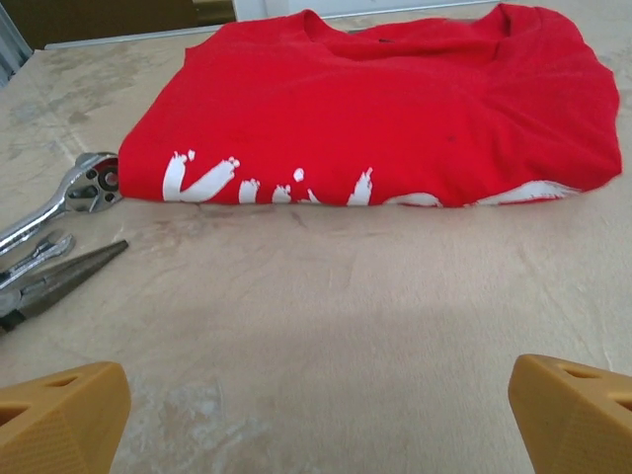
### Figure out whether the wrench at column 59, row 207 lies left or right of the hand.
Left

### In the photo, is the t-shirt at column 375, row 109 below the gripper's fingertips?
No

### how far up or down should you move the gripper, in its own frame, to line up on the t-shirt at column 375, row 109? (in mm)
Up 42mm

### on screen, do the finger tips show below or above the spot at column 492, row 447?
Above

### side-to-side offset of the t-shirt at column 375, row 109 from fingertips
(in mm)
Right 32mm

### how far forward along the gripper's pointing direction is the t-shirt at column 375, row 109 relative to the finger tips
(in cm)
Approximately 14cm

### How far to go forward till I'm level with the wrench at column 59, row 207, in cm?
Approximately 12cm

